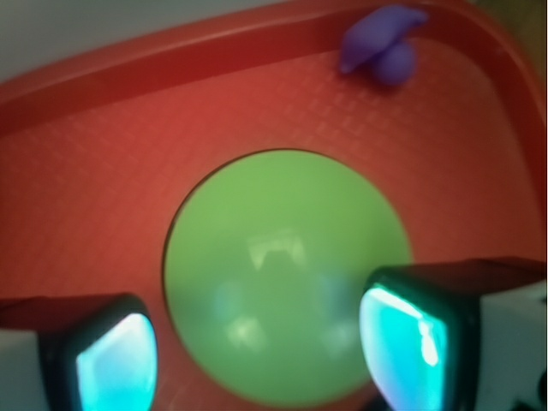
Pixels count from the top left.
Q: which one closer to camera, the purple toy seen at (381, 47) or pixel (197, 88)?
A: purple toy seen at (381, 47)
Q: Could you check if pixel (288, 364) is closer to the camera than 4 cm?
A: no
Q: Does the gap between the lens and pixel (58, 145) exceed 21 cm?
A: no
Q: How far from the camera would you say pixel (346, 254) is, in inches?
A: 3.1
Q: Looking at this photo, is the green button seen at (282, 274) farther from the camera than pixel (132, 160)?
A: no
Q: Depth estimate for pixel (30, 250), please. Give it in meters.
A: 0.113
